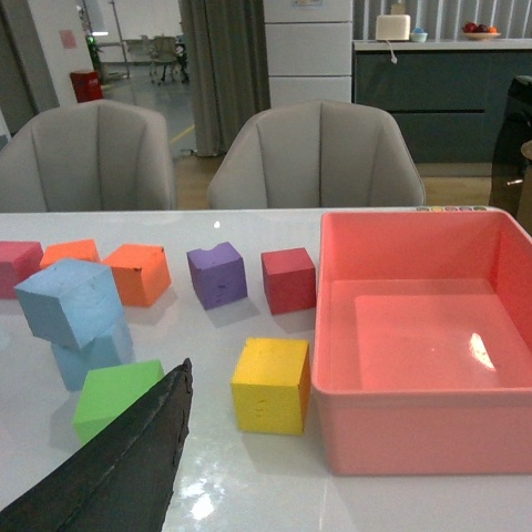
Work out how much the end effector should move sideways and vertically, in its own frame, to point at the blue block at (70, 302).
Left by 23.9 centimeters, down by 15.6 centimeters
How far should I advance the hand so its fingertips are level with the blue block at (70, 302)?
Approx. 25.8 centimeters
